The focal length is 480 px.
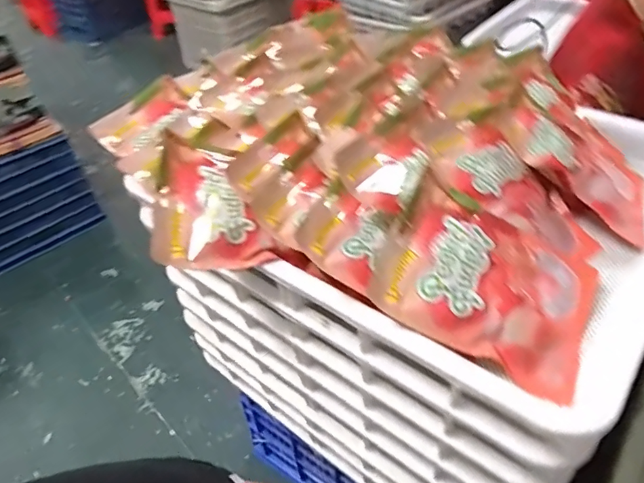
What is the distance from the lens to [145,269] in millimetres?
1772

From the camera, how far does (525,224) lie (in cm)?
50.2

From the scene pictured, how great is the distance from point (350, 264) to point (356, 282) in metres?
0.02

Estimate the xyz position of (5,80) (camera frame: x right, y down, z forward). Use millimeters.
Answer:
(-1043, -530, 1567)

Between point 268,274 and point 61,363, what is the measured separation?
4.304 ft

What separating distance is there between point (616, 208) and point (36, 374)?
5.310ft

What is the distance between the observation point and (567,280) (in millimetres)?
484

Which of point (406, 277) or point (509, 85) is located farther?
point (509, 85)

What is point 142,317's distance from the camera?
5.342 feet

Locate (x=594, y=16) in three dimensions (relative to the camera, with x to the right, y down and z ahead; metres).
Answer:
(0.434, -0.358, 0.759)

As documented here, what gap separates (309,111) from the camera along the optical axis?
65.0 cm

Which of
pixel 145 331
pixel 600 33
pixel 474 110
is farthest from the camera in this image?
pixel 145 331

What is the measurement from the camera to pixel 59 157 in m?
1.78

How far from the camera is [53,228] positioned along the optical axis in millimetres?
1895

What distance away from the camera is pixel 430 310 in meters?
0.43

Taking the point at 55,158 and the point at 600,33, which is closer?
the point at 600,33

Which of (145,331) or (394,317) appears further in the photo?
(145,331)

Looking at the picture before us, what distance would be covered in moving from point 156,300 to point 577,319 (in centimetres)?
146.6

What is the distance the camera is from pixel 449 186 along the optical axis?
49.4cm

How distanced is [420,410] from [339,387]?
14.0 centimetres

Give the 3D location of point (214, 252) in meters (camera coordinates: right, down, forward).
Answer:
(-0.115, 0.011, 0.508)

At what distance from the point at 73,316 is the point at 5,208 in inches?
19.06

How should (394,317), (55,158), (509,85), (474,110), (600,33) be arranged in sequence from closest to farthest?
(394,317) < (474,110) < (509,85) < (600,33) < (55,158)
